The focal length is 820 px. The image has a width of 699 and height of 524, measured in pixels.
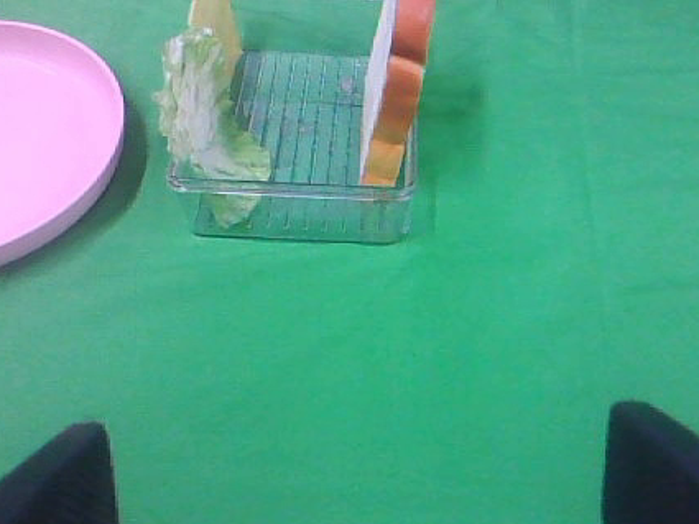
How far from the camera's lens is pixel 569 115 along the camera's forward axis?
20.94 inches

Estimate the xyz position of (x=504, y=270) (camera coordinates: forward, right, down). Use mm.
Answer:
(450, 85, 4)

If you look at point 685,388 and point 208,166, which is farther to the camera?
point 208,166

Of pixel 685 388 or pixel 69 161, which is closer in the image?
pixel 685 388

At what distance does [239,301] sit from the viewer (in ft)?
1.423

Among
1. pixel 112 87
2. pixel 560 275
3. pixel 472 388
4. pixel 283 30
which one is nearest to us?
pixel 472 388

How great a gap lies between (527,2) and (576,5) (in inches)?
1.42

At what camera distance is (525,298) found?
43.8 cm

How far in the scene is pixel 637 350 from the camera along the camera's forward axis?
418mm

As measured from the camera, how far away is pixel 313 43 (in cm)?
57.6

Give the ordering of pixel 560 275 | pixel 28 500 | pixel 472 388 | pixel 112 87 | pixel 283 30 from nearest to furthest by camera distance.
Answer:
pixel 28 500 → pixel 472 388 → pixel 560 275 → pixel 112 87 → pixel 283 30

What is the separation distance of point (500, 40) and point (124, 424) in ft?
1.220

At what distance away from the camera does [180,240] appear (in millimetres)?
460

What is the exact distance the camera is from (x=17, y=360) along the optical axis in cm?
40.9

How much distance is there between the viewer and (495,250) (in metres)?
0.459

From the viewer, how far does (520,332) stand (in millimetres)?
423

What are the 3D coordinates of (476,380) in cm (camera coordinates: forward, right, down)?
(40.6, 6.2, 5.8)

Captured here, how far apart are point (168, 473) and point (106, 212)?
0.170m

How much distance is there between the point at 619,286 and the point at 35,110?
36.5cm

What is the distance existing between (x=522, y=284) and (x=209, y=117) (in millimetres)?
204

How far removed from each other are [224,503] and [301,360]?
8.0 centimetres

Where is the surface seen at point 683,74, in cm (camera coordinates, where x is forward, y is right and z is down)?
(56.1, 22.6, -12.7)
